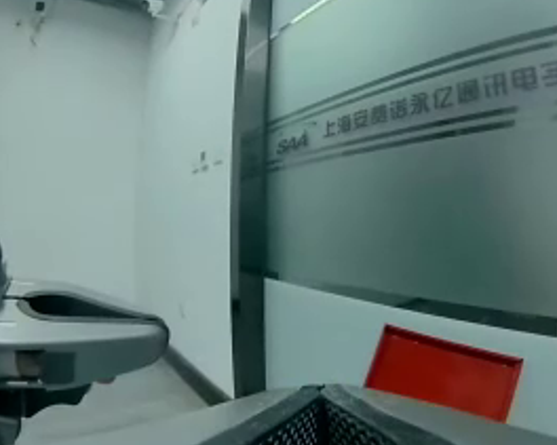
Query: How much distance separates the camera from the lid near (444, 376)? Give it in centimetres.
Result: about 65.7 cm
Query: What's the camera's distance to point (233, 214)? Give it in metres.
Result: about 1.343 m
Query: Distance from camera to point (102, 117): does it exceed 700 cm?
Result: no
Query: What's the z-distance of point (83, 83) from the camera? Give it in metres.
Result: about 3.037 m
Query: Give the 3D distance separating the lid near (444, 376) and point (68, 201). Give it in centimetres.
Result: about 348.8 cm
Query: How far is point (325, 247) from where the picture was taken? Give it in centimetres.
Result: about 105.4 cm
